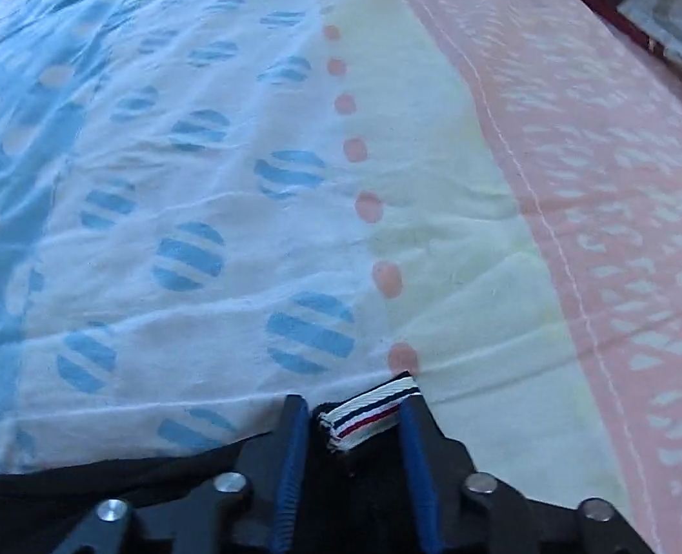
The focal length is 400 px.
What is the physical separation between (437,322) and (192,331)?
0.283 ft

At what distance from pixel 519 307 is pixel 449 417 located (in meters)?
0.049

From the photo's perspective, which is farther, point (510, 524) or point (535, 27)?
point (535, 27)

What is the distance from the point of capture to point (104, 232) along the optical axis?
0.502 feet

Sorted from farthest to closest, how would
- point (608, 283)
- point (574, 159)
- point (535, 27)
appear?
1. point (535, 27)
2. point (574, 159)
3. point (608, 283)

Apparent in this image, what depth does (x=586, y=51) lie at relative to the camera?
0.695 ft

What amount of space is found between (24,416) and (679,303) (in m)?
0.287

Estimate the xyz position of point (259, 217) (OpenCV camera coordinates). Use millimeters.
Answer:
(-32, -24, 154)

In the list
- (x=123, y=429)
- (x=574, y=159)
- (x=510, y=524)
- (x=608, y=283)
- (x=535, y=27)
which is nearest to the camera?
(x=510, y=524)

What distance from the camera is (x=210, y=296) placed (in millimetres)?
140

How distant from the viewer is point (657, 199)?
0.514 ft

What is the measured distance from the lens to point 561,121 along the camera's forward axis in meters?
0.179

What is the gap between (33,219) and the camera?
15.8 centimetres

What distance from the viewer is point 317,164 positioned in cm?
16.5

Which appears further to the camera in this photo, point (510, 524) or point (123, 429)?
point (123, 429)

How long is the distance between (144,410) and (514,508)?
11.8 centimetres

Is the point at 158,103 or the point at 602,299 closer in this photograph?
the point at 602,299

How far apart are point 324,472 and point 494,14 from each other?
0.985ft

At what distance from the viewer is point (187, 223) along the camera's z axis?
0.503ft

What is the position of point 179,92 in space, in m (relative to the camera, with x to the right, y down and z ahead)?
(-0.090, -0.104, 0.192)

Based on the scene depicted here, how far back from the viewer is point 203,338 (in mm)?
133

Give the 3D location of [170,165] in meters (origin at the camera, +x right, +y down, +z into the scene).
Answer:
(-0.079, -0.053, 0.168)

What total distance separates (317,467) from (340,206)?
96mm
